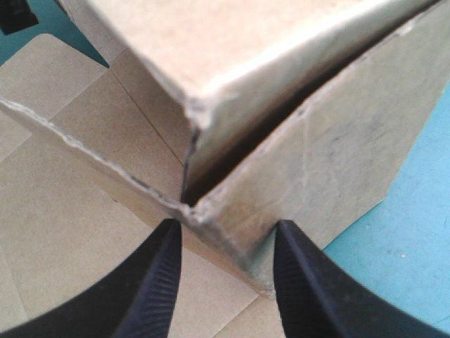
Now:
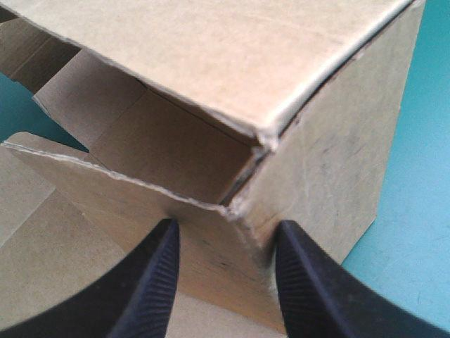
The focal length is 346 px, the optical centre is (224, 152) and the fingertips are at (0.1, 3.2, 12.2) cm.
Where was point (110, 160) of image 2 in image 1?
[128, 80]
